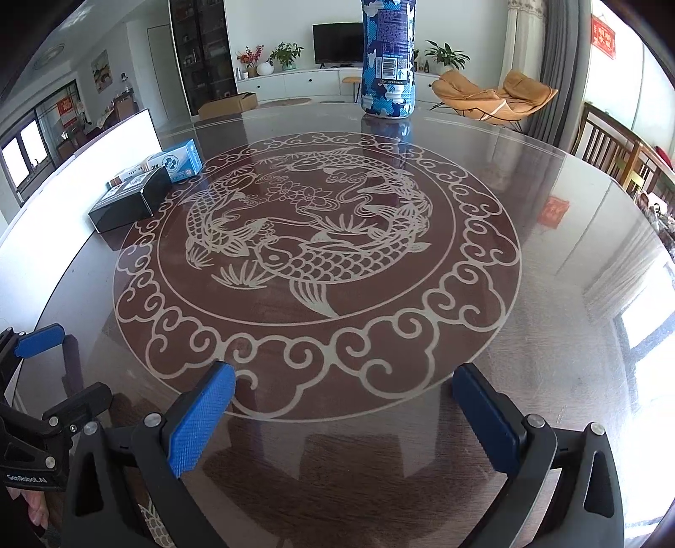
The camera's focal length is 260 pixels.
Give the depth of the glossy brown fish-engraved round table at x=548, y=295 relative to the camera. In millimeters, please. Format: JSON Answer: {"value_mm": 131}
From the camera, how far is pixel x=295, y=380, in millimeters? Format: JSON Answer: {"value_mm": 111}
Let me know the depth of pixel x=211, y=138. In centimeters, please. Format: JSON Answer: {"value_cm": 33.4}
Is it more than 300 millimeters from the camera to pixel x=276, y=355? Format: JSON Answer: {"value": false}
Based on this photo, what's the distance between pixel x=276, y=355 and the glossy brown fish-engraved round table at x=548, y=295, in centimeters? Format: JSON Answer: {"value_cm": 17.0}
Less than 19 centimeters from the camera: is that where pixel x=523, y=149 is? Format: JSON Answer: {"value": false}
